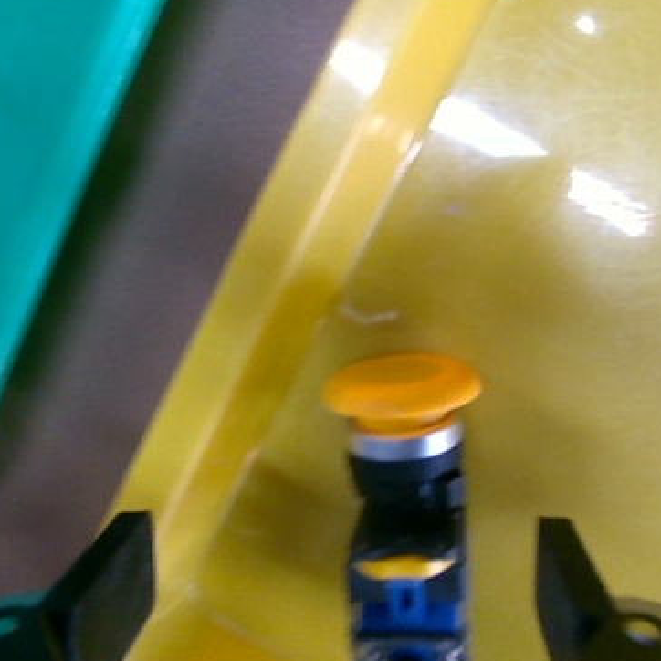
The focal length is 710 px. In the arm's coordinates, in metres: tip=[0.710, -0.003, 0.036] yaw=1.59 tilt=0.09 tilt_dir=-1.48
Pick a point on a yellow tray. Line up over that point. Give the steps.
Yellow tray: pixel (630, 152)
Where the gripper would land: (353, 530)
Offset right in the image ~ 0.069 m
Offset up in the image ~ 0.090 m
Image right, in the arm's axes = (cos(yaw), sin(yaw)) = (cos(1.59), sin(1.59)) = (-0.019, 1.000)
Image up, in the arm's axes = (-sin(yaw), cos(yaw)) = (-1.000, -0.019)
Move = offset right * image right + offset up * image up = 0.069 * (-0.019, 1.000) + 0.090 * (-1.000, -0.019) = (-0.091, 0.067) m
New position = tip + move = (0.710, -0.003) + (-0.091, 0.067) = (0.619, 0.064) m
Length of the move = sqrt((-0.091)**2 + 0.067**2) = 0.113 m
Lined up before moving (within 0.02 m)? 0.113 >= 0.02, so no
